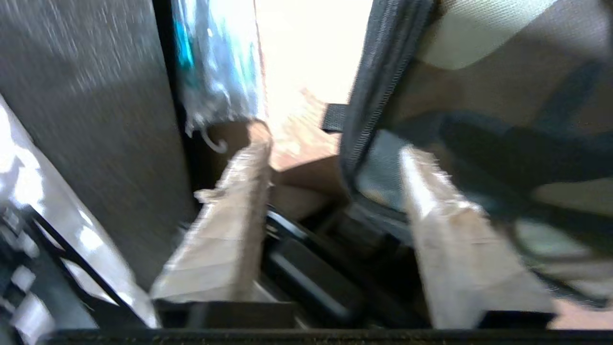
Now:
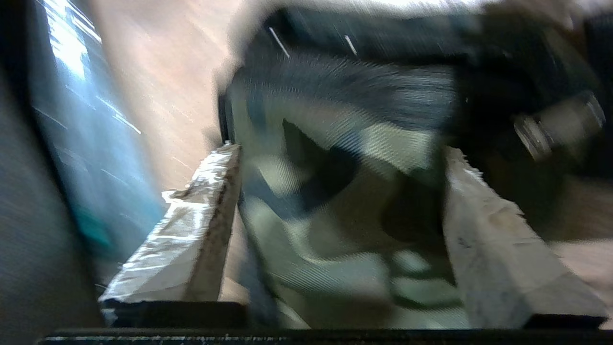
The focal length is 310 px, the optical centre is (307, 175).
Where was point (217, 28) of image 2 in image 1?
out of view
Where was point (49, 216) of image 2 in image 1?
[136, 20]
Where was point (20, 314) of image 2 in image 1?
[107, 114]
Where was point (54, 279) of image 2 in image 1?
[136, 91]
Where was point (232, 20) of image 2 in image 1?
out of view
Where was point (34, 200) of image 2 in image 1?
out of view
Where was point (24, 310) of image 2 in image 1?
[110, 111]
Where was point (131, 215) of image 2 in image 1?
[212, 46]
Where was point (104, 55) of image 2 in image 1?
out of view
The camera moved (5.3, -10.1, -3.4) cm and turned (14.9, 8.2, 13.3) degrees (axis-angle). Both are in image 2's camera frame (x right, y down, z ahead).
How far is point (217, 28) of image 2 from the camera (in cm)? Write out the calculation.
Same point in image 1: out of view, so can't triangulate
Depth by eye ≈ 36.4 cm
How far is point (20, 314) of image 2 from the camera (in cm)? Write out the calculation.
Same point in image 1: (107, 114)
Lens distortion: small
Without the rotation = (107, 114) rotated by (-14.9, -8.2, -13.3) degrees = (37, 251)
Disparity in y = 251 - 314 = -63 px
Pixels from centre = 251 - 175 = 76 px
Depth = (focal length · move down - pixels from centre · move ahead) / disparity = (310 · (-10.1) - 76 · (-3.4)) / (-63) = (-3131 - (-258.4)) / (-63) = -2872.6 / (-63) = 45.6 cm
